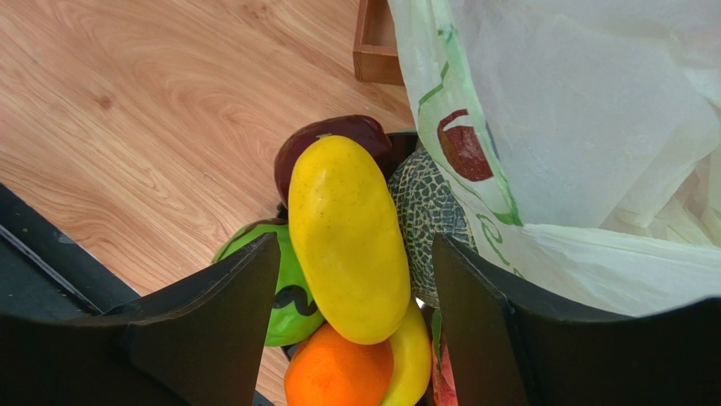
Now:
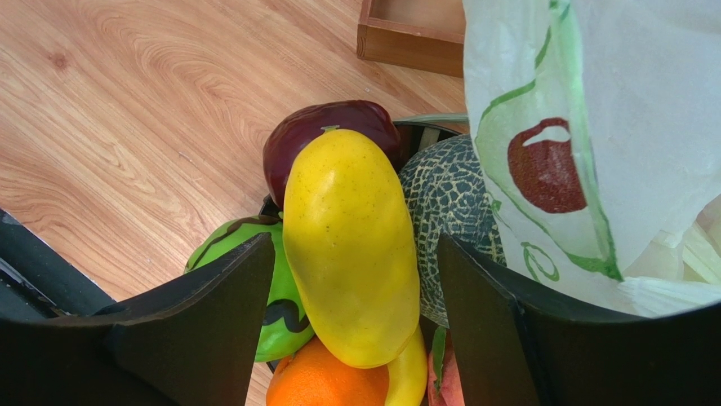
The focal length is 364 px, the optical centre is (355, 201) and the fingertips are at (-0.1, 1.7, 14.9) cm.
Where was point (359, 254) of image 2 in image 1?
[349, 235]
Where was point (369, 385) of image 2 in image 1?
[373, 363]
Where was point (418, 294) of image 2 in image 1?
[407, 273]
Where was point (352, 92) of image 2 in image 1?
[353, 111]
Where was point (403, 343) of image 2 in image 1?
[395, 316]
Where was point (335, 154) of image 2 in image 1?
[325, 154]
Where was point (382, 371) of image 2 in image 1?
[385, 351]
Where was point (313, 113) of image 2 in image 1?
[314, 128]
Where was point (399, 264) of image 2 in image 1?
[385, 244]
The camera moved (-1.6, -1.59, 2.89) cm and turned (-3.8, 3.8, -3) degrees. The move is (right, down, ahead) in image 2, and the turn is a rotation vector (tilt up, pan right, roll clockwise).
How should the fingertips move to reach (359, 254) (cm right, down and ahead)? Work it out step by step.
Match in image 1: (349, 235)
Lens distortion: small
Without the rotation = (349, 235) rotated by (3.8, -3.8, 3) degrees = (324, 210)
Shift in y = 210 - 254 = -44 px
Pixels from centre = 210 - 201 = 9 px
Depth = (focal length * move down - pixels from centre * move ahead) / shift = (364 * (-1.59) - 9 * 2.89) / (-44) = (-578.76 - 26.01) / (-44) = -604.77 / (-44) = 13.7 cm
Right of the camera = (x - centre x) * depth / focal length = (359 - 355) * 13.7 / 364 = 0.2 cm
Down from the camera = (y - centre y) * depth / focal length = (254 - 201) * 13.7 / 364 = 2.0 cm
From the fingertips = (right, down, depth) - fingertips = (0.2, 2.0, 13.7) - (-0.1, 1.7, 14.9) = (0.3, 0.3, -1.2) cm
Is that point where the fingertips would close? yes
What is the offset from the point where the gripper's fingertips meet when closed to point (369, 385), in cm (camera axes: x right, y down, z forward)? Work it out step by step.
Match in image 1: (373, 363)
Lens distortion: small
Without the rotation = (373, 363) rotated by (3.8, -3.8, 3) degrees = (341, 335)
Shift in y = 335 - 385 = -50 px
Pixels from centre = 335 - 201 = 134 px
Depth = (focal length * move down - pixels from centre * move ahead) / shift = (364 * (-1.59) - 134 * 2.89) / (-50) = (-578.76 - 387.26) / (-50) = -966.02 / (-50) = 19.3 cm
Right of the camera = (x - centre x) * depth / focal length = (369 - 355) * 19.3 / 364 = 0.7 cm
Down from the camera = (y - centre y) * depth / focal length = (385 - 201) * 19.3 / 364 = 9.8 cm
From the fingertips = (right, down, depth) - fingertips = (0.7, 9.8, 19.3) - (-0.1, 1.7, 14.9) = (0.8, 8.1, 4.4) cm
Is that point where the fingertips would close? no
